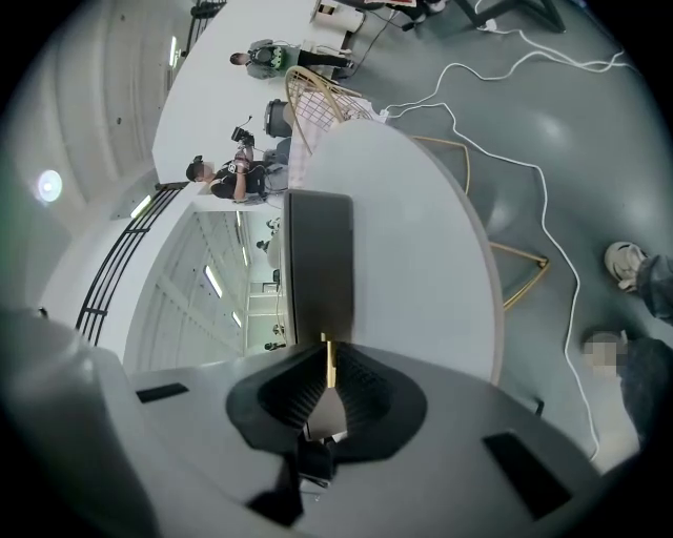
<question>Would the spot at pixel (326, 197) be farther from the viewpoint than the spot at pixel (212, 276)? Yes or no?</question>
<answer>no</answer>
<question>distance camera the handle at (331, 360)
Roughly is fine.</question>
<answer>around 0.1 m</answer>
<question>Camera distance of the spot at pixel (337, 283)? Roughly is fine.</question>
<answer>around 0.1 m</answer>
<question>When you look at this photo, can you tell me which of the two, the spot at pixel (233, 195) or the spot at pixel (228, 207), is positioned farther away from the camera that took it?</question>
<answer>the spot at pixel (228, 207)</answer>
